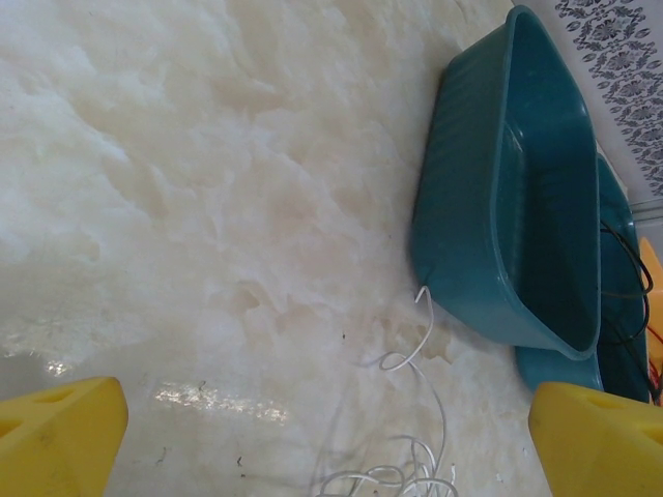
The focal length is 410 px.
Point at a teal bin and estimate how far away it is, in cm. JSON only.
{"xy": [505, 232], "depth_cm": 35.6}
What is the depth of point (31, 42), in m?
0.139
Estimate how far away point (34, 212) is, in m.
0.132
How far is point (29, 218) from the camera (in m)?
0.131
